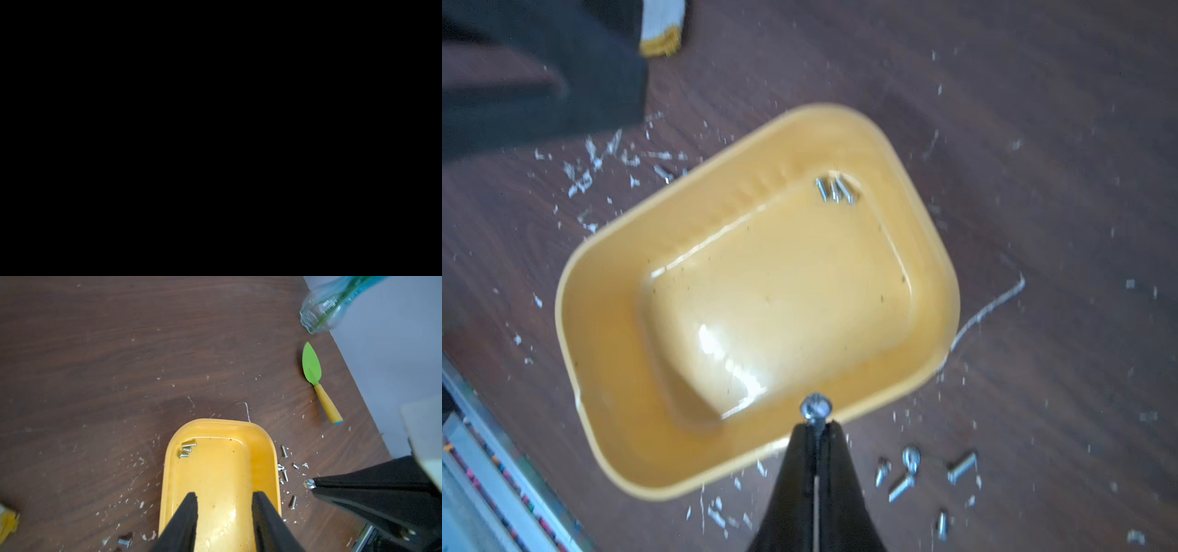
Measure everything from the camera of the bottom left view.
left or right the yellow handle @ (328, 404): right
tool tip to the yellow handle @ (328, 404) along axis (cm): 29
